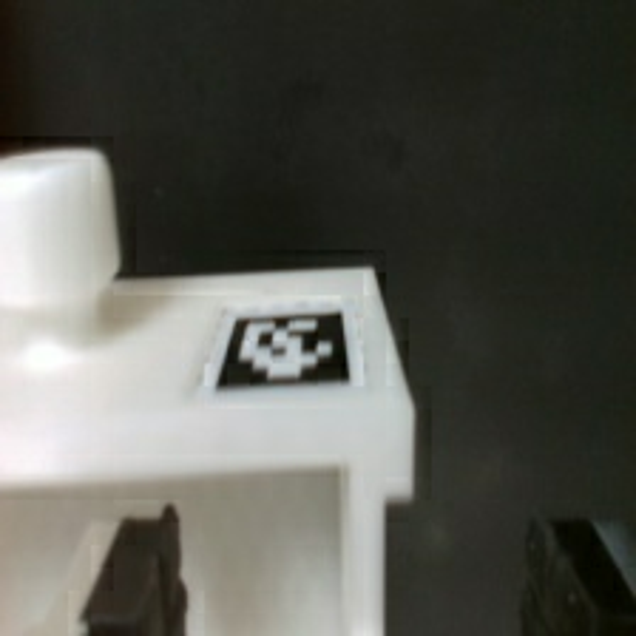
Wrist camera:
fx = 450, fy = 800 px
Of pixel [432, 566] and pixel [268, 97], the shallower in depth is pixel [268, 97].
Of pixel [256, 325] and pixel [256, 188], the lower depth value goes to pixel [256, 325].
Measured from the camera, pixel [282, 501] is 4 in away.
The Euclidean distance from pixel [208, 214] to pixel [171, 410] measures 4 in.
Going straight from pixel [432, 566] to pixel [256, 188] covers 4 in.
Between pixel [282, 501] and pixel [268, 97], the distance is 3 in.
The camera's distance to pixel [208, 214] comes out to 6 in.
